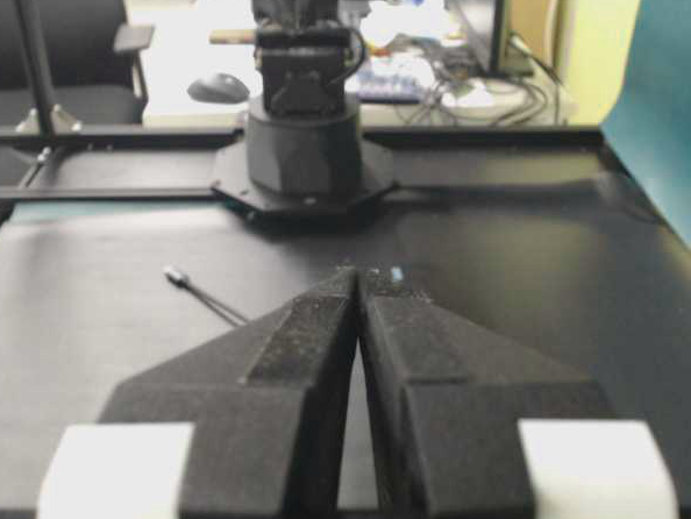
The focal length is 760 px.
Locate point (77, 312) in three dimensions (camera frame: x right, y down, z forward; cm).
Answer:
(-20.8, 4.1, 58.9)

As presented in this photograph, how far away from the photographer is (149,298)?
61.0 centimetres

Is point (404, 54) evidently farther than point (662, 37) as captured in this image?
Yes

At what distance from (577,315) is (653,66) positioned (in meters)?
0.298

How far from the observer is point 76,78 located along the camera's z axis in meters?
1.788

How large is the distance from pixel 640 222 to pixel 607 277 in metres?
0.130

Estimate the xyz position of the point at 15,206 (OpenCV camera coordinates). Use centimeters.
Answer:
(-31.3, -5.0, 72.0)

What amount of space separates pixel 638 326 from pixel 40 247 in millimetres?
514

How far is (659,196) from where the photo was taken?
764mm

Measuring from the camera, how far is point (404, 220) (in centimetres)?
74.9

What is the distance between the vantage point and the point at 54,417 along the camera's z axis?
49.5 centimetres

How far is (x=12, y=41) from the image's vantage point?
1.705 metres

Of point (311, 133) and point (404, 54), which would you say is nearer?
point (311, 133)

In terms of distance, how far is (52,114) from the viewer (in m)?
0.853

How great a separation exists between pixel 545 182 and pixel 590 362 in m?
0.318

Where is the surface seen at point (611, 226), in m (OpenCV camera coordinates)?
(0.272, -0.034, 0.773)

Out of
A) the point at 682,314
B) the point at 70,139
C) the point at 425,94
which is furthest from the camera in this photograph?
the point at 425,94

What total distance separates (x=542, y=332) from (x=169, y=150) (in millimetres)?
468

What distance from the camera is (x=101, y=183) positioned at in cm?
77.3

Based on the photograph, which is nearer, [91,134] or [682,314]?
[682,314]

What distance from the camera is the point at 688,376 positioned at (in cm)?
57.3

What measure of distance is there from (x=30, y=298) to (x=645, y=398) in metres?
0.475

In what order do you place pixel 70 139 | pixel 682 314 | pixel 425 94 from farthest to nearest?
pixel 425 94
pixel 70 139
pixel 682 314
